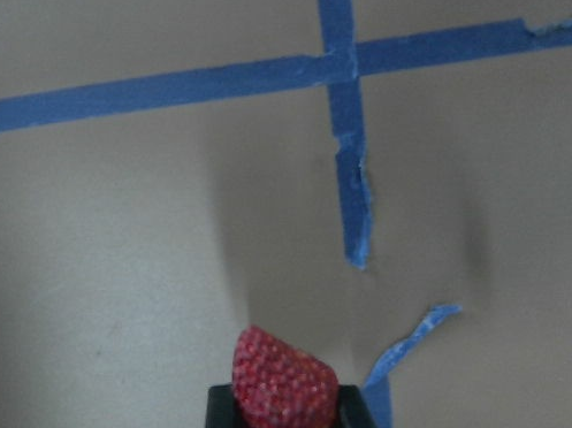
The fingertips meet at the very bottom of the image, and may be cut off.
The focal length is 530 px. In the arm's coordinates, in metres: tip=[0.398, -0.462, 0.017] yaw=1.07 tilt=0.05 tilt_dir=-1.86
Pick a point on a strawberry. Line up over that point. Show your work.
Strawberry: pixel (286, 391)
Spot straight below the gripper: (283, 419)
Error right in the picture ≈ 0.001 m
Error up in the picture ≈ 0.019 m
Picture right, in the arm's axes = (cos(yaw), sin(yaw)) = (cos(1.07), sin(1.07)) = (0.480, 0.877)
Picture up, in the arm's axes = (-sin(yaw), cos(yaw)) = (-0.877, 0.480)
Move = error right × picture right + error up × picture up = 0.001 × (0.480, 0.877) + 0.019 × (-0.877, 0.480) = (-0.016, 0.010) m
New position = tip + move = (0.398, -0.462) + (-0.016, 0.010) = (0.382, -0.452) m
Length of the move = √((-0.016)² + 0.010²) = 0.019 m
Lined up to begin with (within 0.02 m)? 0.019 < 0.02, so yes
